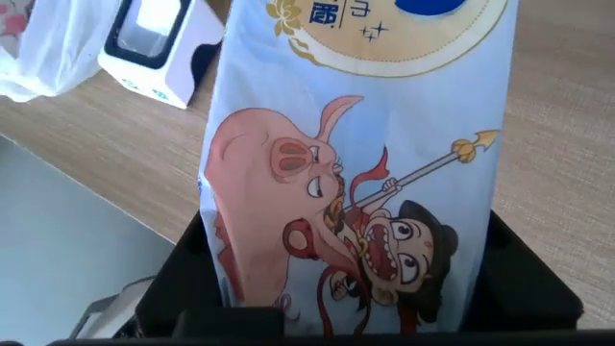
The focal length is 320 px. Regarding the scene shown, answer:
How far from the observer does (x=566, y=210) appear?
275 millimetres

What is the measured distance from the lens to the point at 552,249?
268 mm

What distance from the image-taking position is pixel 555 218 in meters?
0.28

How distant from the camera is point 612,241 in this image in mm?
263

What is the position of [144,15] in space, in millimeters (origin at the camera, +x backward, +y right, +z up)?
(-337, -174, 170)

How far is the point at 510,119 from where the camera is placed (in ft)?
1.00

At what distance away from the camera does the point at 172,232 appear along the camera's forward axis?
13.14 inches

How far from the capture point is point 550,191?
11.09 inches

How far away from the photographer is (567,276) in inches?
10.29

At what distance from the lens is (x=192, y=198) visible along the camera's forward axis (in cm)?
34.1

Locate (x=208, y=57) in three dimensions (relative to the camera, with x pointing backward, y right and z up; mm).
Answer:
(-372, -116, 138)

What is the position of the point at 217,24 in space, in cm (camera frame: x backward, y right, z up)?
(-36.9, -10.4, 17.6)
